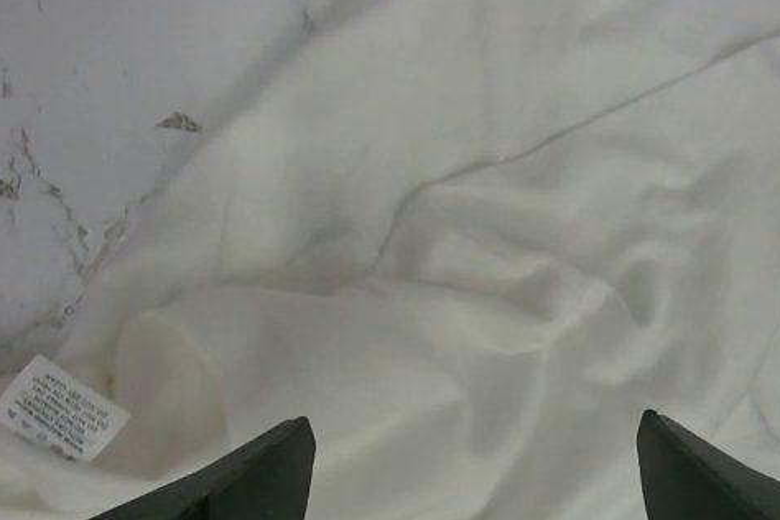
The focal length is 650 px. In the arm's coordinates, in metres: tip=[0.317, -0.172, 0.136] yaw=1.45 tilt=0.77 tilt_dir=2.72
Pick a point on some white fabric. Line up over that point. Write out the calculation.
White fabric: pixel (545, 198)
Where the gripper would land: (400, 363)
Gap right in the picture ≈ 0.064 m
Gap up in the picture ≈ 0.065 m
Picture right, in the arm's axes = (cos(yaw), sin(yaw)) = (cos(1.45), sin(1.45)) = (0.121, 0.993)
Picture up, in the arm's axes = (-sin(yaw), cos(yaw)) = (-0.993, 0.121)
Move = gap right × picture right + gap up × picture up = 0.064 × (0.121, 0.993) + 0.065 × (-0.993, 0.121) = (-0.057, 0.071) m
Target = tip + move = (0.317, -0.172) + (-0.057, 0.071) = (0.260, -0.101) m
Distance to move = √((-0.057)² + 0.071²) = 0.091 m
Lined up already (within 0.02 m)? 0.091 ≥ 0.02, so no
